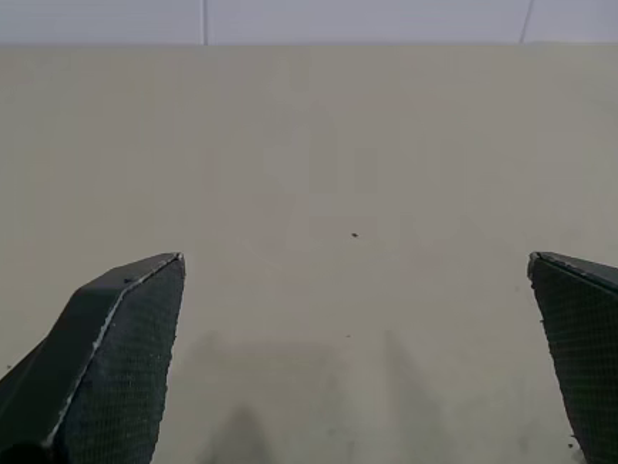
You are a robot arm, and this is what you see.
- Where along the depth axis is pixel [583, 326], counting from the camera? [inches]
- approximately 3.3 in
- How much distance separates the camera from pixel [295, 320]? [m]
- approximately 0.226 m
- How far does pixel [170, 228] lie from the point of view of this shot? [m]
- approximately 0.273 m
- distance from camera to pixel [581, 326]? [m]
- approximately 0.086 m
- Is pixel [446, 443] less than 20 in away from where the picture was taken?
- yes
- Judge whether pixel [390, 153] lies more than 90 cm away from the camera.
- no
